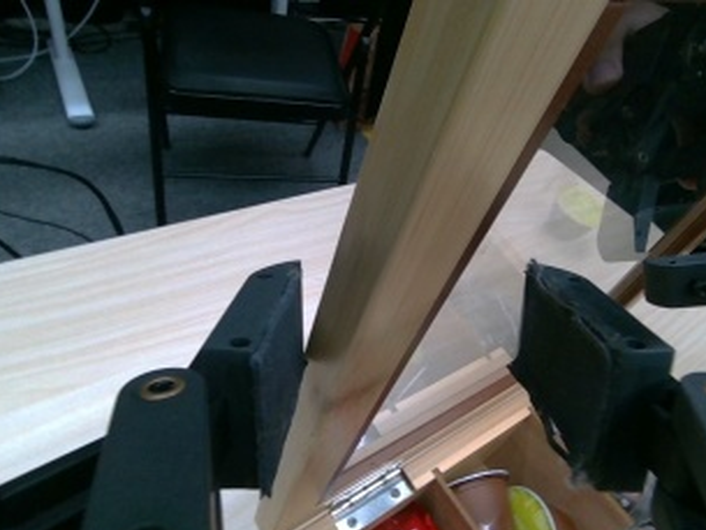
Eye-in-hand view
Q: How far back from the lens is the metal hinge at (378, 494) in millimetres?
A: around 218 millimetres
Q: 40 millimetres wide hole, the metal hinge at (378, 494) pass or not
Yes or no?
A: yes
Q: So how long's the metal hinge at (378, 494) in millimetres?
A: around 36 millimetres
